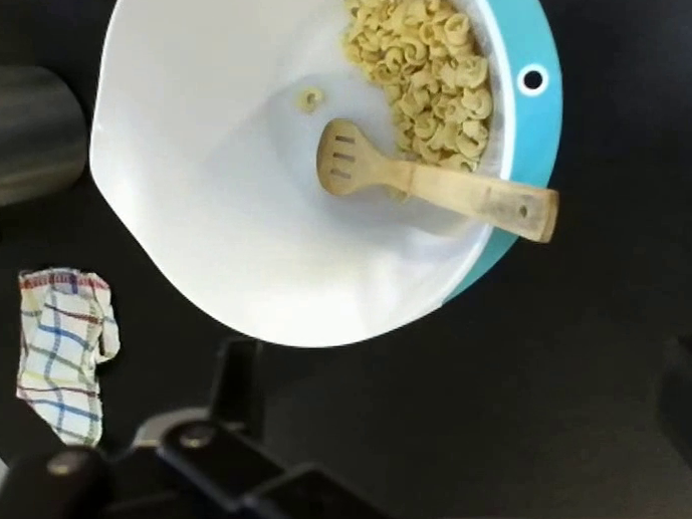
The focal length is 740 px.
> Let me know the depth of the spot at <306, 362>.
69.5 centimeters
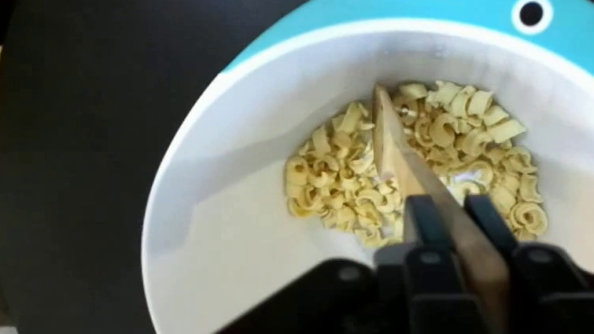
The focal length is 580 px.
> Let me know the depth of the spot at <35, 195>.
54.0 centimeters
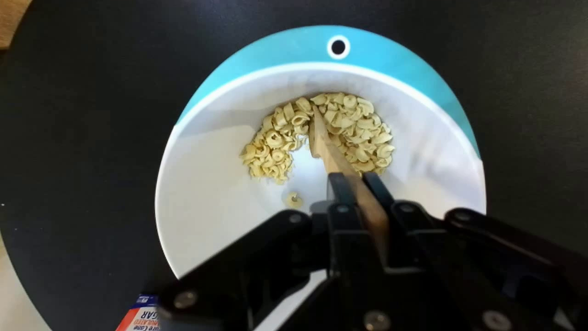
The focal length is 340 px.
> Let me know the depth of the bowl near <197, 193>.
34.1 centimeters
